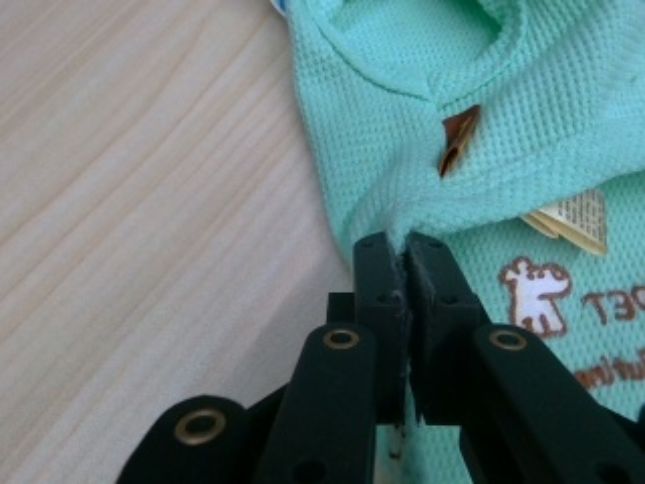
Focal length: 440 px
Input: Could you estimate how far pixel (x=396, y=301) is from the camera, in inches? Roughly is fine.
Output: 3in
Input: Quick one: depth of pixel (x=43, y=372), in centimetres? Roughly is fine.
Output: 13cm
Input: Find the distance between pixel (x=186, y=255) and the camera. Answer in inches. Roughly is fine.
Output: 6in
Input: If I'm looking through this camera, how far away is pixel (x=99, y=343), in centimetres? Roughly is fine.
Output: 13cm
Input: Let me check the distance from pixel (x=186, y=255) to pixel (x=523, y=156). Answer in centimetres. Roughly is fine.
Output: 10cm
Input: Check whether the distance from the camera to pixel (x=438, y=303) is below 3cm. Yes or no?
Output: no
